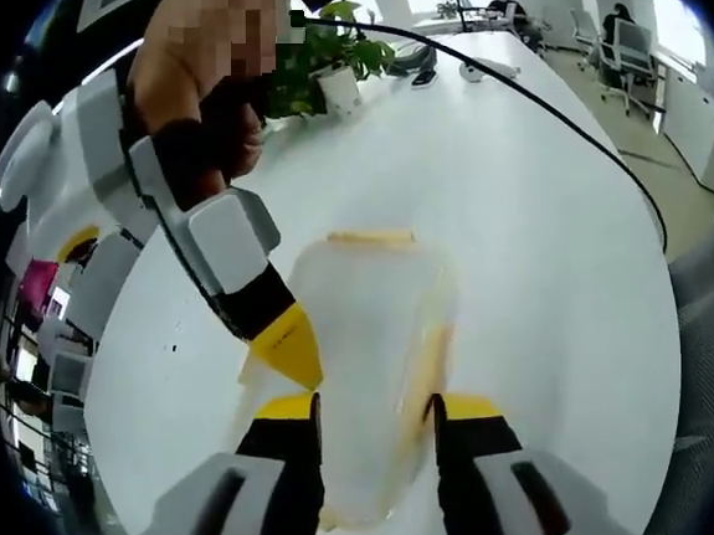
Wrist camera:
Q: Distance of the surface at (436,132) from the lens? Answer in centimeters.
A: 35.3
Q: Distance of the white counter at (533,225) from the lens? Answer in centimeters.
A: 20.8
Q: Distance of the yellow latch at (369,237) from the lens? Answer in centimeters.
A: 27.9
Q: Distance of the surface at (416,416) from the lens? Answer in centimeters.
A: 16.4
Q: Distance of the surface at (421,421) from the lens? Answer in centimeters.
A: 16.0
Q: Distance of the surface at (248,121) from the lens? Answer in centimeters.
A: 11.3
